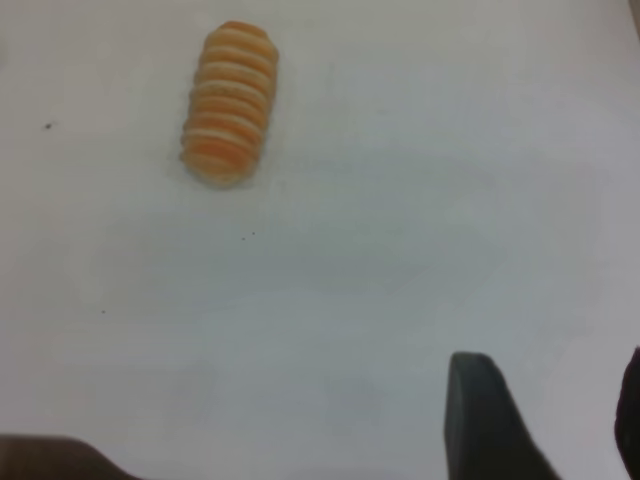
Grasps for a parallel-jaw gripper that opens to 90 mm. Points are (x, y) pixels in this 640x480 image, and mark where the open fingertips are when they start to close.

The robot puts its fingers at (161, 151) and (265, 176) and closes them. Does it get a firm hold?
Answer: No

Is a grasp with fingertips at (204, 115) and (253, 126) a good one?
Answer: No

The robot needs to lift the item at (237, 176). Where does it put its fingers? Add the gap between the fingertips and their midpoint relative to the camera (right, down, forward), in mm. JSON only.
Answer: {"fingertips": [[180, 100], [283, 113]], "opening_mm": 85, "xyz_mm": [-67, -112, 496]}

